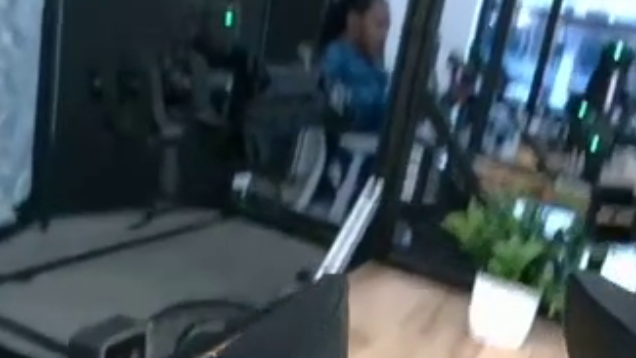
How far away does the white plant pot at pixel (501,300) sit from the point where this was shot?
0.645 m
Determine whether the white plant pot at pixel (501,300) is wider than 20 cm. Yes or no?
no
